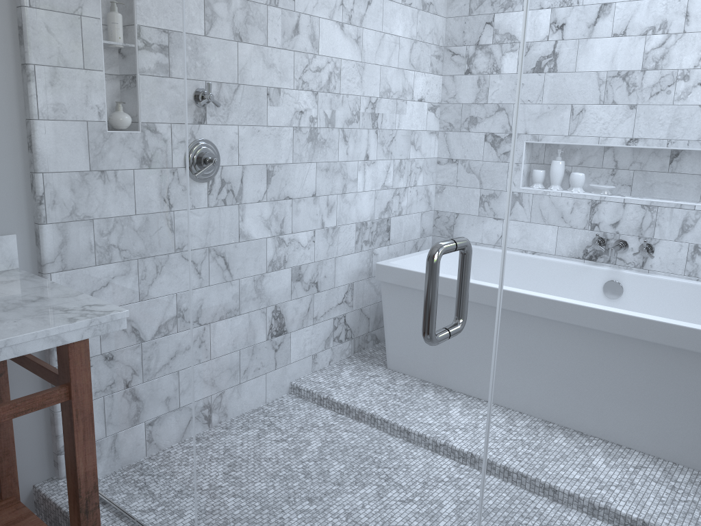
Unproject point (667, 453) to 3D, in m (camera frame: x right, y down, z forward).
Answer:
(1.84, 1.11, 3.53)

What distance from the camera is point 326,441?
11.3 ft

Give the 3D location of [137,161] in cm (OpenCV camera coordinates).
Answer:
(-145, -69, 413)

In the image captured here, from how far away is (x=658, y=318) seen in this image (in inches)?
148

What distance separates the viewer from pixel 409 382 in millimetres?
3953

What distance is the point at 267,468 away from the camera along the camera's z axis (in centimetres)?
329

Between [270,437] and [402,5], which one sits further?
[402,5]

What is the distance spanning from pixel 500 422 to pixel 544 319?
2.42 ft

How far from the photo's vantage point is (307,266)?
4208 millimetres

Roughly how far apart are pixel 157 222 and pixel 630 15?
13.0ft

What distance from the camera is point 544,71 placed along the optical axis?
5.00m

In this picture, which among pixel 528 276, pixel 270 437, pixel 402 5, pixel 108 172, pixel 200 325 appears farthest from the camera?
pixel 402 5

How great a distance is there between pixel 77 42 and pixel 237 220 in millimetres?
1783

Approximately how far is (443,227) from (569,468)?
2248 mm

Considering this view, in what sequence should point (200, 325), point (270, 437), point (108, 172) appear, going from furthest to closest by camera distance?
point (108, 172), point (200, 325), point (270, 437)

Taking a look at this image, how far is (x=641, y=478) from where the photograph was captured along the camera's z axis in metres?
3.37

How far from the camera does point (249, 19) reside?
178 inches

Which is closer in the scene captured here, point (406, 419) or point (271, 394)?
point (406, 419)

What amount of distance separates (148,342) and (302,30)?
2589 millimetres

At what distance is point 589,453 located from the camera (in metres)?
3.48

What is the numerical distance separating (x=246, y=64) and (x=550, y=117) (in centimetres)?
245

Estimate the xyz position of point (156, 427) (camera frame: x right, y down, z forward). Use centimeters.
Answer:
(-119, 101, 373)

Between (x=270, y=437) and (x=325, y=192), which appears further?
(x=325, y=192)
